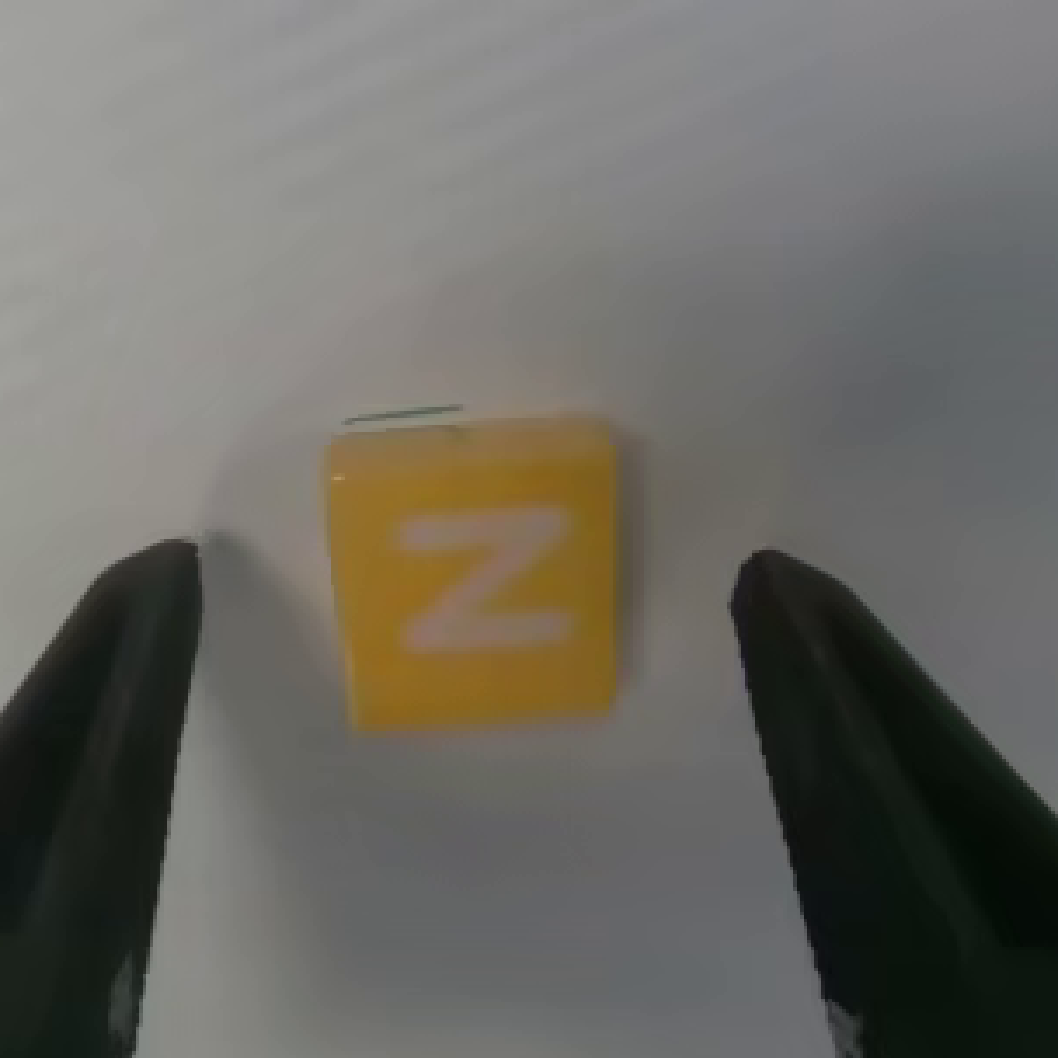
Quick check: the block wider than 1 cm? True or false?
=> true
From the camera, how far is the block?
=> roughly 11.2 cm
